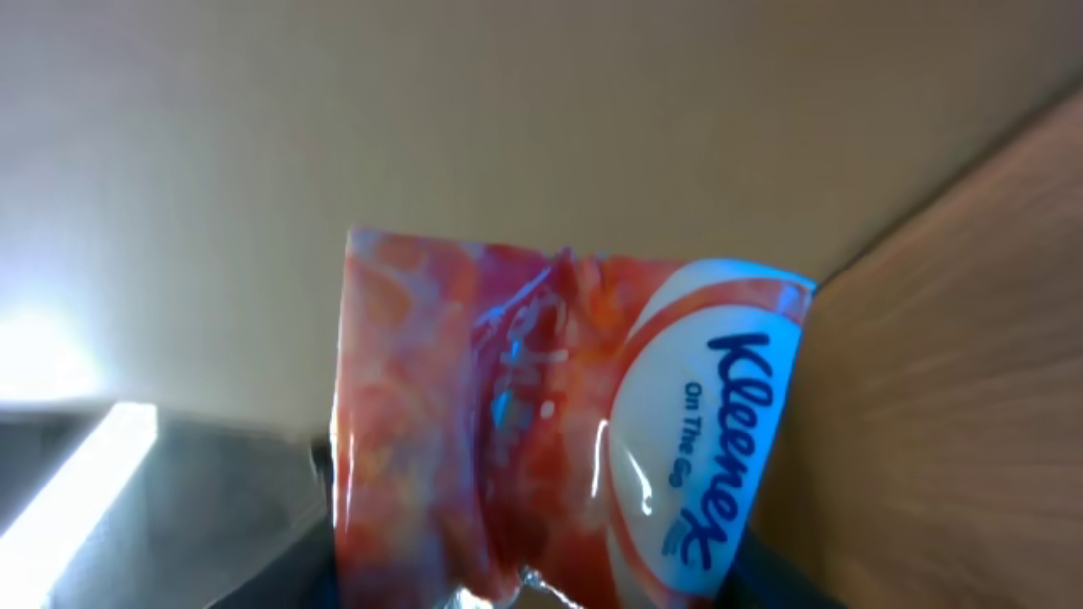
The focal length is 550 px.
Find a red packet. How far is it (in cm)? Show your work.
Position in the image: (562, 388)
Edges: (334, 416), (768, 452)
Size in the image = √((768 − 334)² + (452 − 416)²) = 435 px
Real size ≈ 5.4 cm
Depth = focal length × real size / size in the image = 550 × 5.4 / 435 = 6.8 cm
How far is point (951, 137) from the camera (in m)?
0.271
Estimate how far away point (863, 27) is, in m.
0.188
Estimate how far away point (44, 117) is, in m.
0.200
